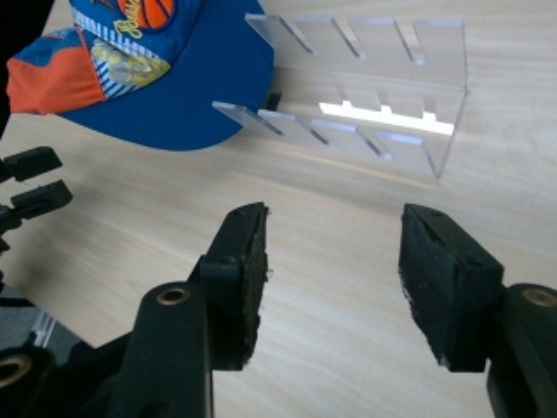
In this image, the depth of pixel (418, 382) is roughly 221 mm.
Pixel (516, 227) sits 211 mm from the camera.
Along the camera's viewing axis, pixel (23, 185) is 466 mm out.
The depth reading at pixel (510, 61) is 230 mm.
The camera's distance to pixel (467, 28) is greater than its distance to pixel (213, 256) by 172 mm.
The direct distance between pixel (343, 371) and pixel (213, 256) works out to 202 mm.
